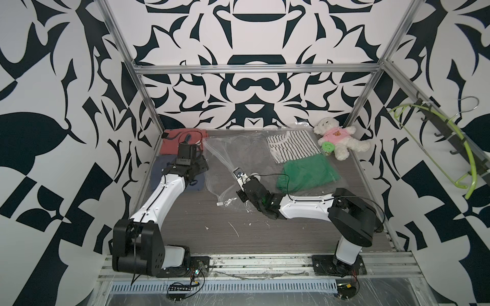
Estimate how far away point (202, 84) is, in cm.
102.5
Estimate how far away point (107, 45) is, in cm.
78.7
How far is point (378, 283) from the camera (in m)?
0.720
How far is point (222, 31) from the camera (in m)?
0.823
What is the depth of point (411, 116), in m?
0.784
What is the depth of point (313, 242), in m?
0.819
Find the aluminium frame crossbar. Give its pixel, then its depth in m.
(371, 67), 0.937 m
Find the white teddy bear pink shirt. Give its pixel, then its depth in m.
(331, 131), 1.117 m
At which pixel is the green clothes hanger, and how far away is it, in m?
(458, 182), 0.566 m
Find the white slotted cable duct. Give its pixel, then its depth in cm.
(302, 285), 71.9 cm
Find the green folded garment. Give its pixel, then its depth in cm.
(316, 171), 100.7 cm
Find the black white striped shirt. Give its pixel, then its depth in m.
(291, 145), 1.128 m
